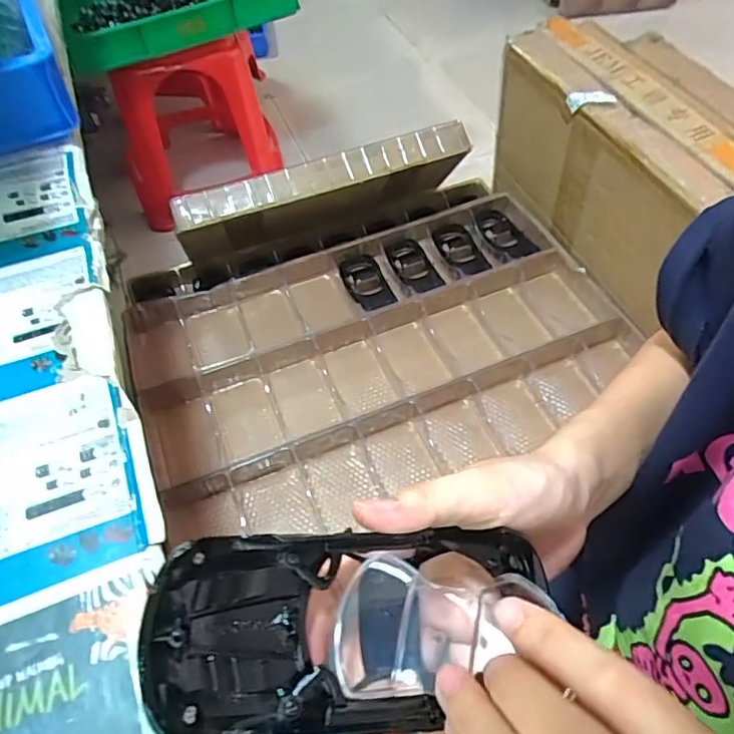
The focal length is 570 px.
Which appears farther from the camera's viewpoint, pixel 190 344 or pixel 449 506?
pixel 190 344

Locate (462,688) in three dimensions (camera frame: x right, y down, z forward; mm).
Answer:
(28, 96, 170)

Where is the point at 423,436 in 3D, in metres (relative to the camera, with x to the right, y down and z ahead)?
(0.073, 0.090, 0.737)

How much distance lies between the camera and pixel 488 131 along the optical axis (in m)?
1.840

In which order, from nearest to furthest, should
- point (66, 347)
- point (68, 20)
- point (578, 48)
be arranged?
point (66, 347), point (578, 48), point (68, 20)

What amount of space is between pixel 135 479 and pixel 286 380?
0.456 m

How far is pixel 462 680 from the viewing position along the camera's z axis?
173mm

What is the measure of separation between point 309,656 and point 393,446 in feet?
1.751

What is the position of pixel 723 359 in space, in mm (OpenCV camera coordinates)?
(155, -3, 248)

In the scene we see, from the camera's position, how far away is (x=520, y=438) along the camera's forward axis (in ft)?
2.381

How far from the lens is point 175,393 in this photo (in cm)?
75.9

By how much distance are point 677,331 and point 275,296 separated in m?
0.660

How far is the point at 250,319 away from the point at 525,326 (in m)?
0.437

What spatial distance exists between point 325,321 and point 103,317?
576 millimetres

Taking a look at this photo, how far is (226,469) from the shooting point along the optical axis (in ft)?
2.167

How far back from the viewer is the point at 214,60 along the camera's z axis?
1.324 m

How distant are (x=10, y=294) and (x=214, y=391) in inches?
14.31

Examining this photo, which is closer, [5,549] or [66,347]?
[5,549]

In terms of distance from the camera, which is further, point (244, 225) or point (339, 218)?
point (339, 218)

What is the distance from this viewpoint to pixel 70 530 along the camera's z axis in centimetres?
32.4

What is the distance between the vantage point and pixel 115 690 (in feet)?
0.904

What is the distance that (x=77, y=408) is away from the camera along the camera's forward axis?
37.1 cm

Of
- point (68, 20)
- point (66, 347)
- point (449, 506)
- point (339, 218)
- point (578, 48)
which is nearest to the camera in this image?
point (449, 506)
